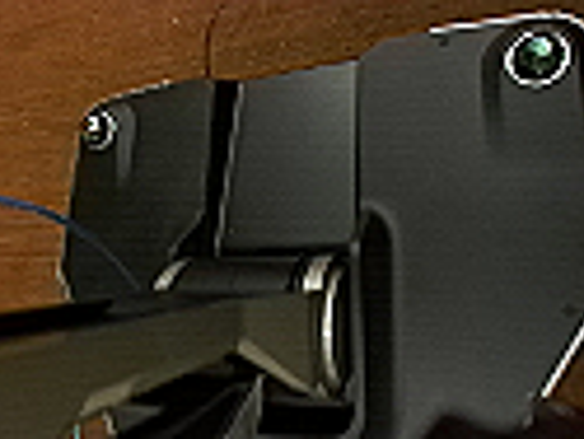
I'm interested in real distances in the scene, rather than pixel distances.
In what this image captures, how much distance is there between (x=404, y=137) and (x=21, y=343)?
361 millimetres

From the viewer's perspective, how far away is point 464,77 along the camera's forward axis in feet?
1.345

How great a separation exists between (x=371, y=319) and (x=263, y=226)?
17.6 cm

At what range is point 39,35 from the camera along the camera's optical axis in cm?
107.6

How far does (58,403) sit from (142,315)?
4.7cm

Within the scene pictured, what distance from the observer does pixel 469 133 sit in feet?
1.309

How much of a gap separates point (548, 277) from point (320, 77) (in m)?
0.344

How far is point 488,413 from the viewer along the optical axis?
0.348 meters

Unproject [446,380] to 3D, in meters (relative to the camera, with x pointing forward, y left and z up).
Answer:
(0.364, -0.137, -0.144)

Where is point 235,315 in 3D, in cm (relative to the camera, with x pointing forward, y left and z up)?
(25.9, 3.3, -5.8)

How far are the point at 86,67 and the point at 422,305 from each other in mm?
954

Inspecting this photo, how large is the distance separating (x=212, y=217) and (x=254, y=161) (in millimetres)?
87

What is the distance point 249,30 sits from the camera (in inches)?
32.42

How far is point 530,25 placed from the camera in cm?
38.7

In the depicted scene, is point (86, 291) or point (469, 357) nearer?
point (469, 357)

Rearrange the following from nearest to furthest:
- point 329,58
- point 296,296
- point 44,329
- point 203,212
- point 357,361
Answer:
1. point 44,329
2. point 296,296
3. point 357,361
4. point 203,212
5. point 329,58

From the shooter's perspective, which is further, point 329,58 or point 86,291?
point 329,58

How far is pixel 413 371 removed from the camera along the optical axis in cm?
37.4

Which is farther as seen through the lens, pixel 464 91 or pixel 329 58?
pixel 329 58

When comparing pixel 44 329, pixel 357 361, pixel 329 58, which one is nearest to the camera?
pixel 44 329

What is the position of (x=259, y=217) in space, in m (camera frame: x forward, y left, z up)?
(0.509, 0.038, 0.003)

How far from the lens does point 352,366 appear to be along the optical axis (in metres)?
0.364

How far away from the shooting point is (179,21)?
0.900m
